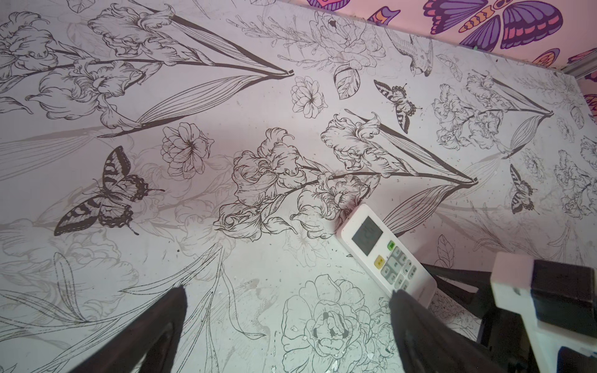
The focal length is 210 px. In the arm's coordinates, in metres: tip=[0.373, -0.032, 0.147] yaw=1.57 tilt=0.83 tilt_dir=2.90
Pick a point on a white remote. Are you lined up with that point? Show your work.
White remote: pixel (380, 253)
Where the gripper would land if lowered straight down: (251, 279)
Error right in the image: about 0.151 m
Error up in the image: about 0.024 m
Image right, in the arm's axes = (cos(yaw), sin(yaw)) = (cos(1.57), sin(1.57)) = (0.001, 1.000)
Image up, in the arm's axes = (-sin(yaw), cos(yaw)) = (-1.000, 0.001)
Move = error right * image right + error up * image up = 0.151 * (0.001, 1.000) + 0.024 * (-1.000, 0.001) = (-0.024, 0.151) m
New position = tip + move = (0.373, -0.032) + (-0.024, 0.151) = (0.349, 0.119) m
Length of the move = sqrt((-0.024)^2 + 0.151^2) = 0.153 m
Lined up (within 0.02 m)? 0.153 >= 0.02, so no
